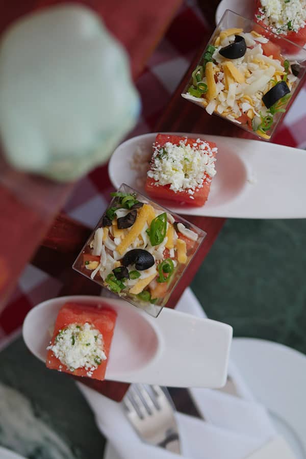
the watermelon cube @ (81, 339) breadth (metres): 0.034
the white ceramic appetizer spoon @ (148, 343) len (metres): 0.125
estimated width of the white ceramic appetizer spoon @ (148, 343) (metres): 0.047
